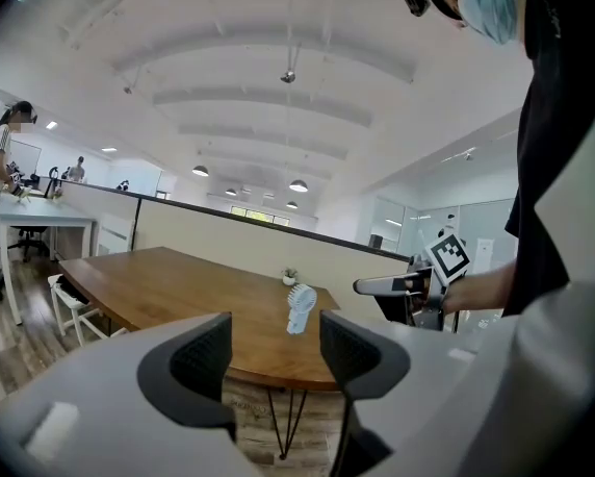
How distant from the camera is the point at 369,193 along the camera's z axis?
3233mm

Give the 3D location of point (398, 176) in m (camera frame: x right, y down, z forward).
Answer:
(1.589, -0.955, 2.155)

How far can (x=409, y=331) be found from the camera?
0.070m

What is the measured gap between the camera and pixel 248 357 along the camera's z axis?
25.6 centimetres

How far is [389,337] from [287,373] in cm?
27.8

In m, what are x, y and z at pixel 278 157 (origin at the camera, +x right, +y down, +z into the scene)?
(-0.587, -2.593, 4.676)

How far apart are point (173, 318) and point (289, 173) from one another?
5691 mm

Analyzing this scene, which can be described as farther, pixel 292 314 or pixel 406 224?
pixel 406 224

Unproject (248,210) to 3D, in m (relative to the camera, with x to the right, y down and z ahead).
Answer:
(-2.007, -1.134, 6.140)

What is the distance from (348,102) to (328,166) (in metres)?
2.225

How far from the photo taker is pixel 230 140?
3913 mm

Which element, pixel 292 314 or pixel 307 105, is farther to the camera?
pixel 307 105

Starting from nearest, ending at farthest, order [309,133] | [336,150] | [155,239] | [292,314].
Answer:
[292,314], [155,239], [309,133], [336,150]

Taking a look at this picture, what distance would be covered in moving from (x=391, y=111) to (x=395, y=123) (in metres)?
0.330

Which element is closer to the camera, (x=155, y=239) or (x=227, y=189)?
(x=155, y=239)

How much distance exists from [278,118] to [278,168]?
2041 millimetres

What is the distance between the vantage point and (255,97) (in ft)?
8.360

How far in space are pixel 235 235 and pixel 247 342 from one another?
0.585 m

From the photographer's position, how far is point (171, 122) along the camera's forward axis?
116.80 inches

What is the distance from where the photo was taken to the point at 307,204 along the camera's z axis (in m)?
6.385

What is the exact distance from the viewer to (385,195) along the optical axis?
3.621m

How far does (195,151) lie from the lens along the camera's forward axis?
4.468m

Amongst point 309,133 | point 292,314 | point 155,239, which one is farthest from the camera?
point 309,133
